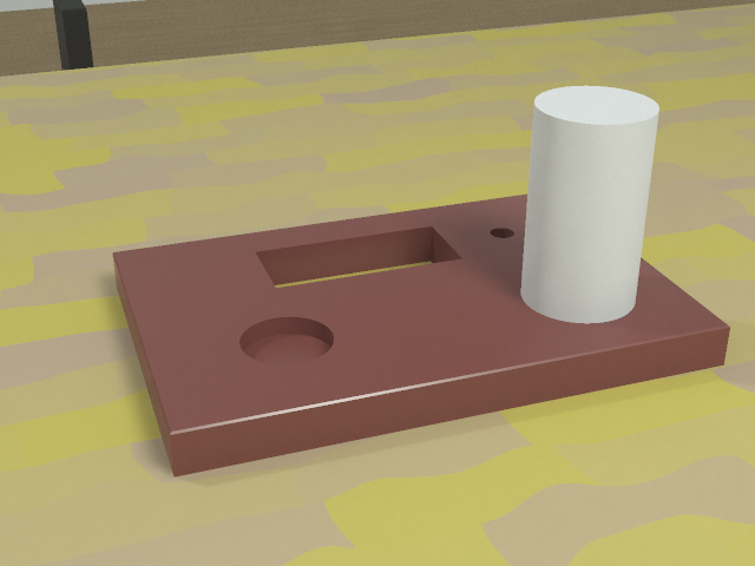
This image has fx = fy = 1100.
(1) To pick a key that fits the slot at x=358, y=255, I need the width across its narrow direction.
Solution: approx. 25 millimeters
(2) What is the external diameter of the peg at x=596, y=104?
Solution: approx. 32 millimeters
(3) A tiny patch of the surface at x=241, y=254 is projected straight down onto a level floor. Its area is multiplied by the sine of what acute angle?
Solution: approx. 90 degrees
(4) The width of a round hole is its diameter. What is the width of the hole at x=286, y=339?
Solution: approx. 25 millimeters
